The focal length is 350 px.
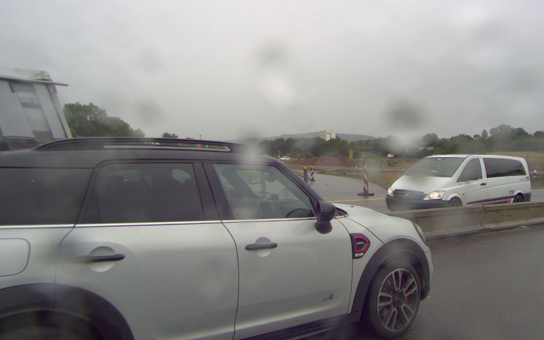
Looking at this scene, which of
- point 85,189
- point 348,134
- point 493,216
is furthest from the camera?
point 348,134

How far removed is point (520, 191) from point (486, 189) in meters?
1.98

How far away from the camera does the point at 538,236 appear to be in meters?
7.36

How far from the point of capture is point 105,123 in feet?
25.5

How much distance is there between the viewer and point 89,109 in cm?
755

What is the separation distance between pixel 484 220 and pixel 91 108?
9.23 meters

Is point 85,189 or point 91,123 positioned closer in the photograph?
point 85,189

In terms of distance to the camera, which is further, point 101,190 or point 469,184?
point 469,184

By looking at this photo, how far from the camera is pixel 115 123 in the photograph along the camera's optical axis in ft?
26.0

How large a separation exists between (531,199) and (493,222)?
6.59 ft

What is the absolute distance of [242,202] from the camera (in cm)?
241

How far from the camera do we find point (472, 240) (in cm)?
751

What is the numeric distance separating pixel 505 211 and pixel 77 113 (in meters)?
10.2

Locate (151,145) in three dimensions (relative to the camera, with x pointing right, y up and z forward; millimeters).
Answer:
(-799, 155, 2309)

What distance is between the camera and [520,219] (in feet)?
29.2

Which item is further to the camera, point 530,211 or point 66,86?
point 530,211

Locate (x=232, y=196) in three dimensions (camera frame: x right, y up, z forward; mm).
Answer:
(-289, -181, 2518)

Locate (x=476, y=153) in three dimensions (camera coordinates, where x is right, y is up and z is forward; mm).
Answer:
(5900, 475, 9999)

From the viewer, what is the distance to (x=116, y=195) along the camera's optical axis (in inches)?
78.8

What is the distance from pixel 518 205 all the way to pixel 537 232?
1.13m

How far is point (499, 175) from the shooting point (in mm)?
10425

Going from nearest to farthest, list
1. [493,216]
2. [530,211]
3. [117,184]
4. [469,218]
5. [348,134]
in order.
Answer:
[117,184] < [469,218] < [493,216] < [530,211] < [348,134]

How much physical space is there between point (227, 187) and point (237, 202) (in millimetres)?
133
